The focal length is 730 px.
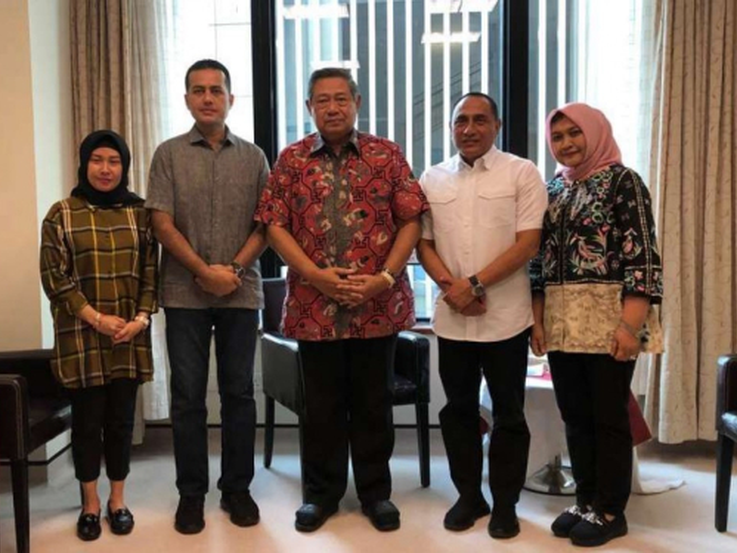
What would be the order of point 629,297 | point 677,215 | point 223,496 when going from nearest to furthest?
point 629,297, point 223,496, point 677,215

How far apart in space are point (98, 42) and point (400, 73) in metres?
1.43

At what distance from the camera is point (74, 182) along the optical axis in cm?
328

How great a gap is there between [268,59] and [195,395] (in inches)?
72.6

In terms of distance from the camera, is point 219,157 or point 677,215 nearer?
point 219,157

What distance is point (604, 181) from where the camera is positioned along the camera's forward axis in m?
2.20

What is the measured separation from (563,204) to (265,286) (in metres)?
1.46

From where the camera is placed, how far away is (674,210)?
314 cm

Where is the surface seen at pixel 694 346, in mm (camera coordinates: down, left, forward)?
(298, -1386, 3171)

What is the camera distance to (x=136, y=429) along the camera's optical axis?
3.25 metres

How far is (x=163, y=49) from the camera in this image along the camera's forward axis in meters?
3.29

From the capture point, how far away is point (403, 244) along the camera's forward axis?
2.33 meters

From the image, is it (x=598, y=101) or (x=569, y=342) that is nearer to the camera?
(x=569, y=342)

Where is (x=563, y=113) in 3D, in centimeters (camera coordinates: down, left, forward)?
(-49, -59, 224)

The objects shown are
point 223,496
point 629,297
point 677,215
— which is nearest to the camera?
point 629,297

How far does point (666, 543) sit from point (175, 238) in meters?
1.84

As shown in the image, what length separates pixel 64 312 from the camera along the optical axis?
7.43 ft

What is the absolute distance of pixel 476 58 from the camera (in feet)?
11.9

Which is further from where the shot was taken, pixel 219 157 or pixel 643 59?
pixel 643 59

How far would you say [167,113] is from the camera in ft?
10.9

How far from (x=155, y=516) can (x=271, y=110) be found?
198 centimetres

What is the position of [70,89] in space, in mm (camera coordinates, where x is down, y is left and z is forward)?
(-832, 1329, 3202)

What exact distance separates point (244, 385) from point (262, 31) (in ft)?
6.20
